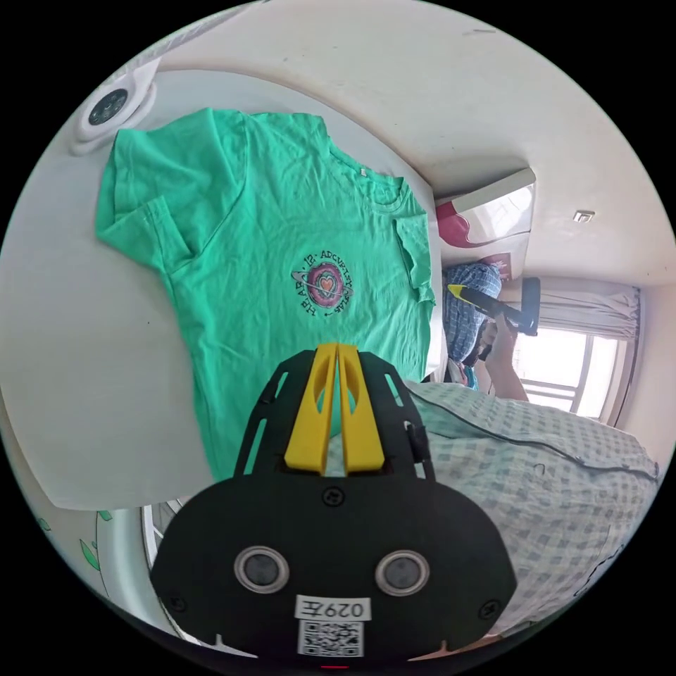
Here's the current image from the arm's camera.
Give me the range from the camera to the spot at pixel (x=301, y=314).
22.8 cm
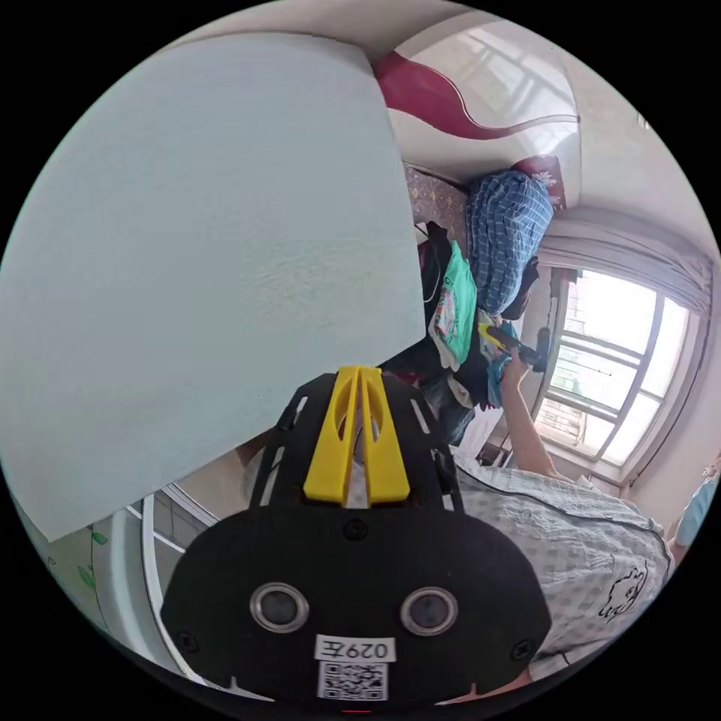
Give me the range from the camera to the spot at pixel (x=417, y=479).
6.5 cm
